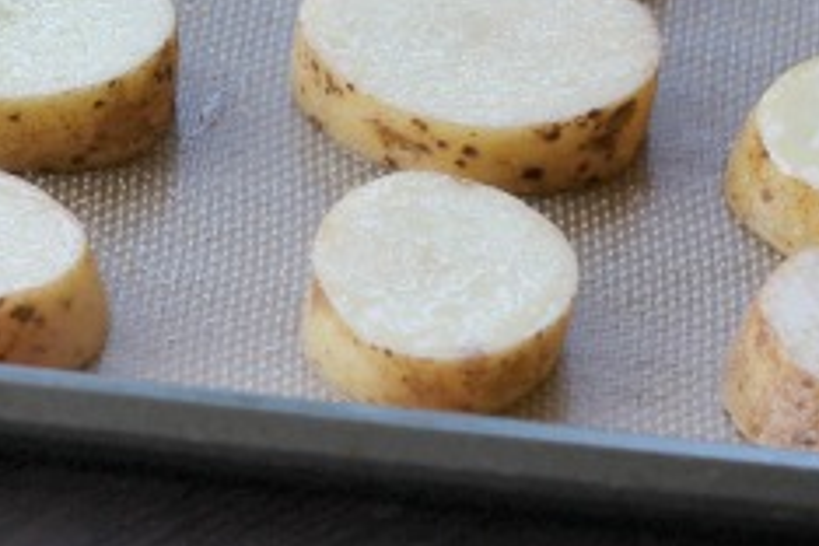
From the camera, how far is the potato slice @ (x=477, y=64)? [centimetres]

86.1 cm

